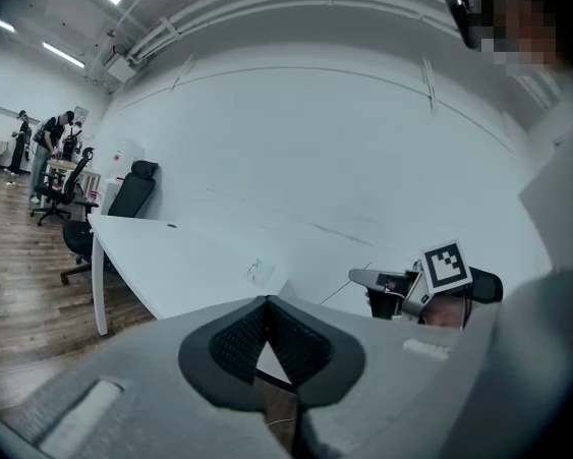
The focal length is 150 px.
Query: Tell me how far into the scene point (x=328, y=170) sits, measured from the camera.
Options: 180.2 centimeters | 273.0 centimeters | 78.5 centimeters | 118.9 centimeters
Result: 78.5 centimeters
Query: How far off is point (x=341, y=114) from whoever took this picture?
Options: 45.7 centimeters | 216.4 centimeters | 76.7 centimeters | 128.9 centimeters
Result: 76.7 centimeters
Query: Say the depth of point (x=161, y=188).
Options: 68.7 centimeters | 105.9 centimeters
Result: 105.9 centimeters
